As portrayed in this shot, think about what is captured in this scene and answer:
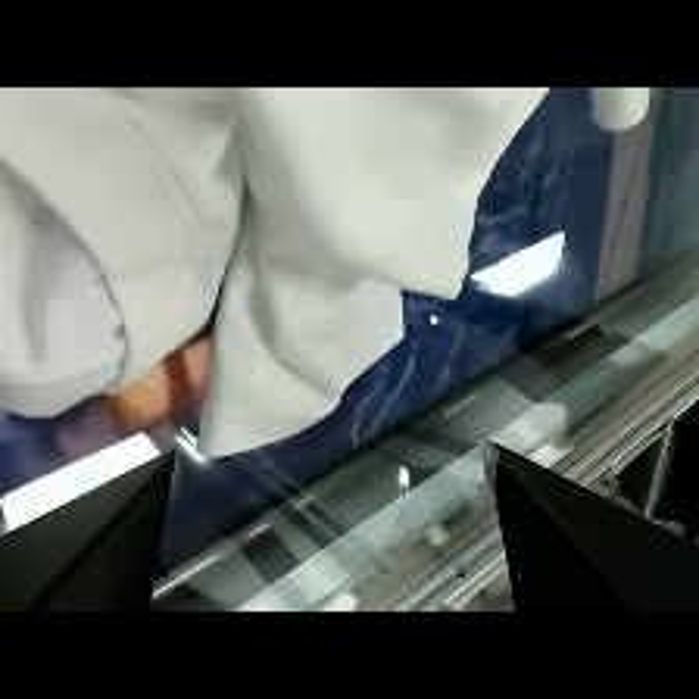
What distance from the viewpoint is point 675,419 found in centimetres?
63.3

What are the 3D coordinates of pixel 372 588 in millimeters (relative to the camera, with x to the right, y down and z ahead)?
(28, 133, 440)

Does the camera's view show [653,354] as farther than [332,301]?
Yes

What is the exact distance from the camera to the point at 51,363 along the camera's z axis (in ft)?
0.788

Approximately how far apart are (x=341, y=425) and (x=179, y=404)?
107 millimetres

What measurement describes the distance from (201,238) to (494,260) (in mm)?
203

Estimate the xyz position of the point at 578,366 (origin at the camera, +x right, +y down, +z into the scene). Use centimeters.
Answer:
(17.4, 0.4, 51.7)

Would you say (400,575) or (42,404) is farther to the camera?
(400,575)

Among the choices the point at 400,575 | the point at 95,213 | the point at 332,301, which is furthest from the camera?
the point at 400,575

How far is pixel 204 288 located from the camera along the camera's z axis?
0.273 m

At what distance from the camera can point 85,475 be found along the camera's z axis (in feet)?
0.923

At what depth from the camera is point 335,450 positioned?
1.270 ft

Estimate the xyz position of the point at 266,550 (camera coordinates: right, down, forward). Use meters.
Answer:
(-0.029, 0.093, 0.366)

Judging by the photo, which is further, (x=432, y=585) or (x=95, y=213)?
(x=432, y=585)

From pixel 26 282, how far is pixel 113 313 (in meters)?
0.032

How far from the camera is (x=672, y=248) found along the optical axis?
1.876ft

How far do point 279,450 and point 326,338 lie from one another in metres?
0.068

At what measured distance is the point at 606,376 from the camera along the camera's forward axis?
54.7cm

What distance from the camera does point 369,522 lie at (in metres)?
0.406

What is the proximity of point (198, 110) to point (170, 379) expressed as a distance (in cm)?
10.4

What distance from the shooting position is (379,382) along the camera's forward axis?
38.8cm

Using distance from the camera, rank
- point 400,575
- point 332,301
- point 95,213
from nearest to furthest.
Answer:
1. point 95,213
2. point 332,301
3. point 400,575
